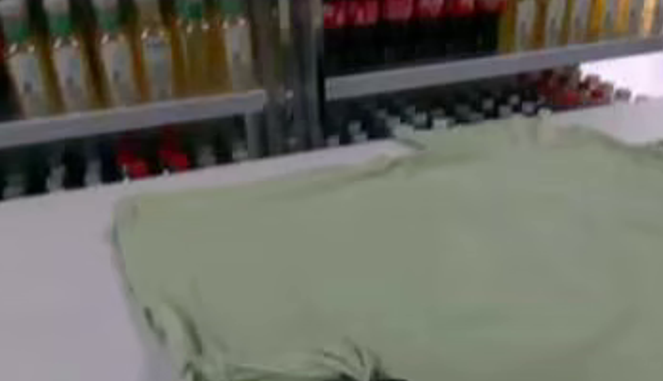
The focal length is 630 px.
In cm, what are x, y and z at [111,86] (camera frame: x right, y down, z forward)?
(-38.6, -18.0, 111.3)

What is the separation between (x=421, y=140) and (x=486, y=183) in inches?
5.00

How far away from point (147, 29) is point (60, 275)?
0.72 metres

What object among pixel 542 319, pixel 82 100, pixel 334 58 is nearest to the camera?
pixel 542 319

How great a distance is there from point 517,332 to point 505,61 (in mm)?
1051

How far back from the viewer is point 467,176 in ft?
2.09

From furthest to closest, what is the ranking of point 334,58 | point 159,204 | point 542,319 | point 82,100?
point 334,58 → point 82,100 → point 159,204 → point 542,319

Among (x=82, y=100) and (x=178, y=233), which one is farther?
(x=82, y=100)

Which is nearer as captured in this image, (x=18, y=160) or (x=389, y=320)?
(x=389, y=320)

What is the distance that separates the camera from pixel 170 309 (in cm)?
43.0

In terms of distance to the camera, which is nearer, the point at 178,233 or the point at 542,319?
the point at 542,319

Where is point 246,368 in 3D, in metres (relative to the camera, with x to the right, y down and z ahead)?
(-0.052, 0.109, 0.376)

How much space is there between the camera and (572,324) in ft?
1.34

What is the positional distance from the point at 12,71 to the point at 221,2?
374 mm

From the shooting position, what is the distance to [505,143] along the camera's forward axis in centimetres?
71.6

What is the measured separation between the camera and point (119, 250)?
0.52 meters

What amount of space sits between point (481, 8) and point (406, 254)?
955 mm

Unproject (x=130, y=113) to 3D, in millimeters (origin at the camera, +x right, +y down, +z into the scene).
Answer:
(-354, -134, 1115)

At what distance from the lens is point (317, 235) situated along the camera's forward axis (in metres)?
0.54

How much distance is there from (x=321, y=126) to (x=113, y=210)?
0.62 m

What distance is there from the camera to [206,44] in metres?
1.16

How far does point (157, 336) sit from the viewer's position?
1.365ft

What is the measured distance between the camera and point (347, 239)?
531mm
